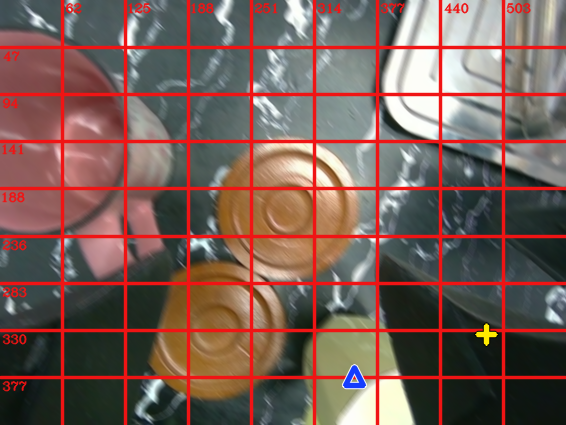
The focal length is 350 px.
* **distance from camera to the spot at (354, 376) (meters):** 0.193
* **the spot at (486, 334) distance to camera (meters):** 0.072
